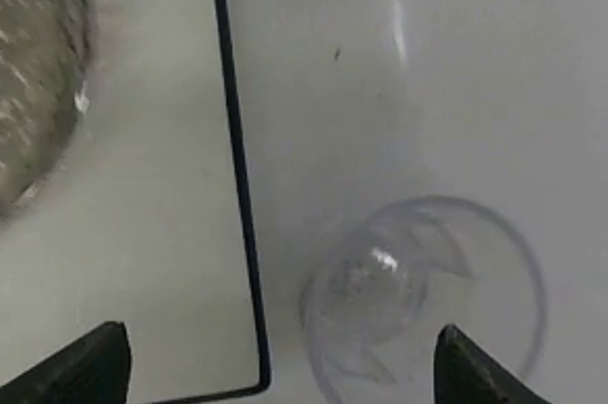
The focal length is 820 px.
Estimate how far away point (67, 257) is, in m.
0.233
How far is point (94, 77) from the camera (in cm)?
22.5
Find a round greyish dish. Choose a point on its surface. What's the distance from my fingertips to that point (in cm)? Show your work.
Where the fingertips would meet: pixel (275, 337), depth ≈ 14.9 cm
Round greyish dish: pixel (430, 264), depth ≈ 27.4 cm
Forward = object depth - fingertip depth = 27.4 - 14.9 = 12.5 cm
Right of the fingertips ≈ 4.7 cm
Down from the fingertips ≈ -1.1 cm
Distance = sqrt(forward^2 + right^2 + down^2) = sqrt(12.5^2 + 4.7^2 + (-1.1)^2) = 13.4 cm
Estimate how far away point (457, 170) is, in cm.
27.2
